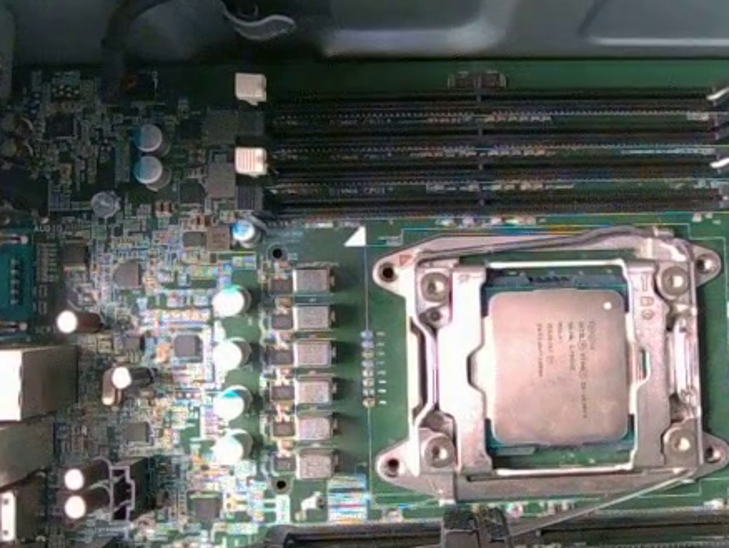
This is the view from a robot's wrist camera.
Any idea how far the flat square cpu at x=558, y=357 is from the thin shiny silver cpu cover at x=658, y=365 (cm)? 2.9
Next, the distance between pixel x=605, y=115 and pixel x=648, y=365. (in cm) 7.4
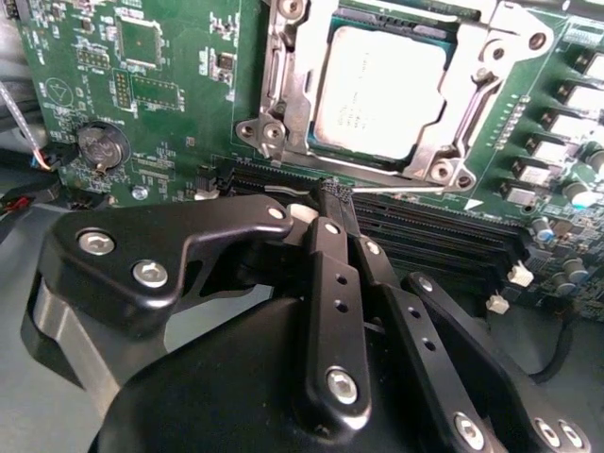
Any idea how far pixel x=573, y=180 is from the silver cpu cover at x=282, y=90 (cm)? 12.2
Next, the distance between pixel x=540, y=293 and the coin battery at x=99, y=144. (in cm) 22.7
